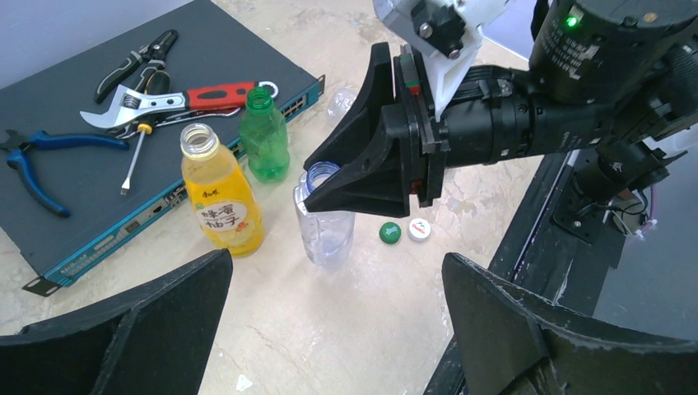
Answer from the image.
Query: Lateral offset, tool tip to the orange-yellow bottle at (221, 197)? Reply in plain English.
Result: The horizontal offset in the image from the tool tip to the orange-yellow bottle at (221, 197) is 12.3 centimeters left.
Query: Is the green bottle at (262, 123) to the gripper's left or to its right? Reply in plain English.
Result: Relative to the gripper, the green bottle at (262, 123) is on the left.
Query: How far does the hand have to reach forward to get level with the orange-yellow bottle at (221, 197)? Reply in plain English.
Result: The approach depth from the fingertips to the orange-yellow bottle at (221, 197) is about 15.4 centimeters.
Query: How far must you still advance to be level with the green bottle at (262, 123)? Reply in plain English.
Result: In the gripper's forward direction, the gap from the tips to the green bottle at (262, 123) measures 26.6 centimeters.
